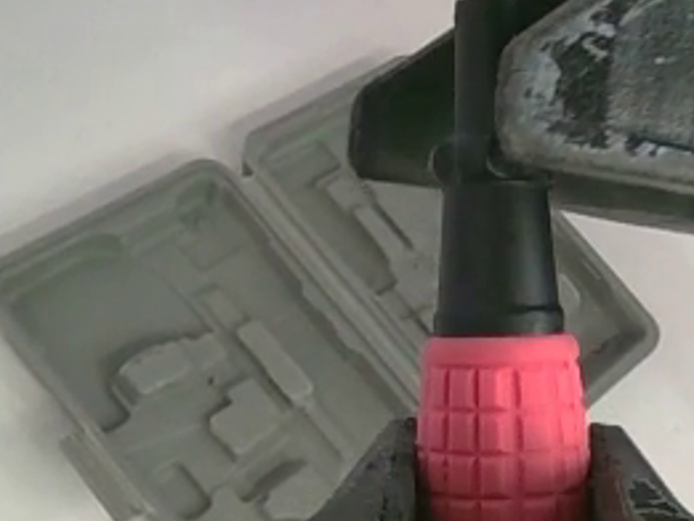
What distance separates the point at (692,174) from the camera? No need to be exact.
4 inches.
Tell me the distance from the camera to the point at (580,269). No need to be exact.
21 inches.
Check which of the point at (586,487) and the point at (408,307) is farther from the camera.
The point at (408,307).
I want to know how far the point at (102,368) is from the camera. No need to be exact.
18 inches.
